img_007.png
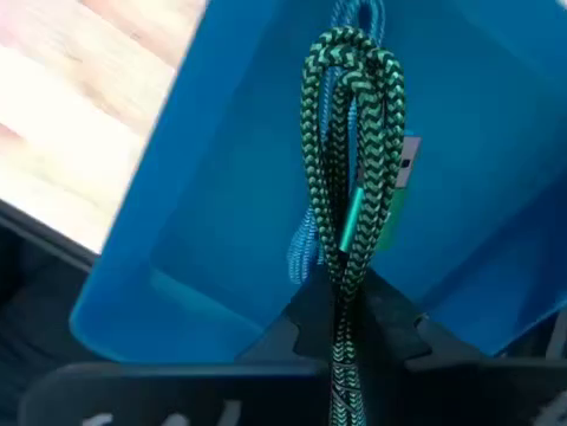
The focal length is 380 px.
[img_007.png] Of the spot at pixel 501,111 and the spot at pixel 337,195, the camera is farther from the spot at pixel 501,111.
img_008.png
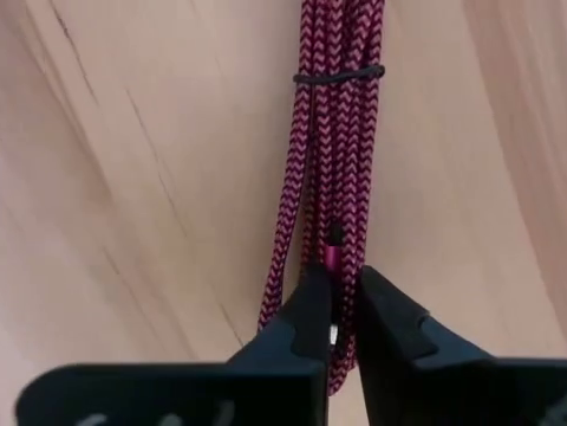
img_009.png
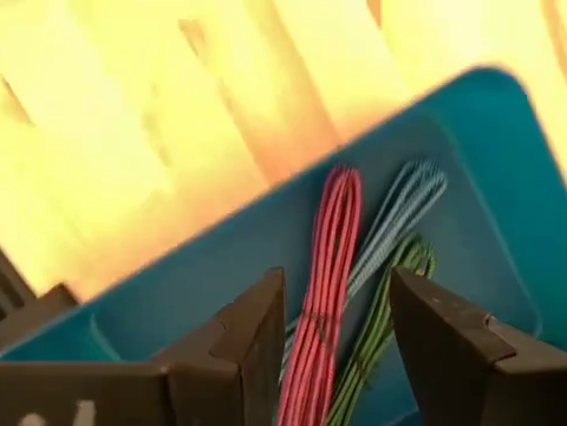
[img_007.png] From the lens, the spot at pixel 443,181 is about 8.1in away.
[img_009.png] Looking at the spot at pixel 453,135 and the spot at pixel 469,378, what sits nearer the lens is the spot at pixel 469,378.
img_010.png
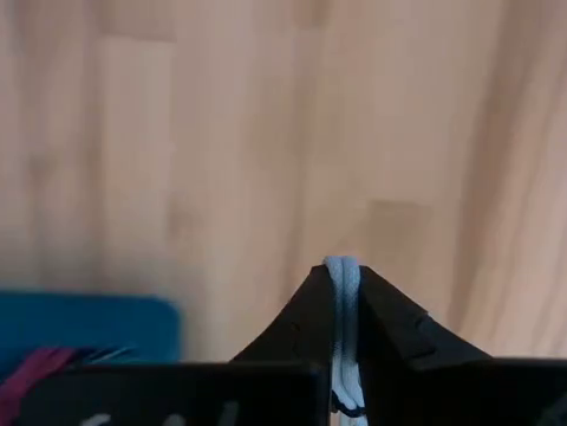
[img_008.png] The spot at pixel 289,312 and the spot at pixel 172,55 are 2.9in apart.
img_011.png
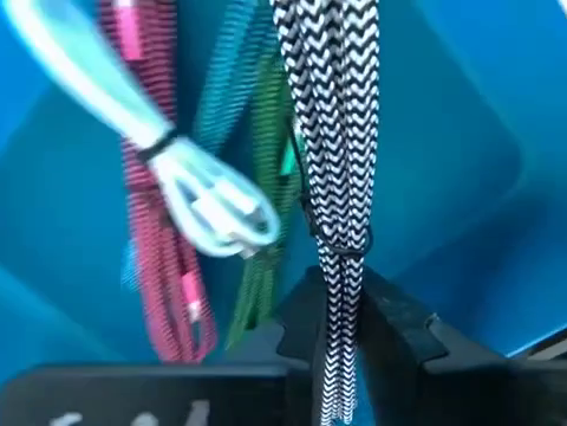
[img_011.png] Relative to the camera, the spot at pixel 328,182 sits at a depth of 3.2in.
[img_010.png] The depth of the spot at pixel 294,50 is 9.4in.
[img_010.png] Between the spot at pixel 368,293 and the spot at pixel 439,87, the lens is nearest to the spot at pixel 368,293.
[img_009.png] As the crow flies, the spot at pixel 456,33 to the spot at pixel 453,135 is 2.1in.
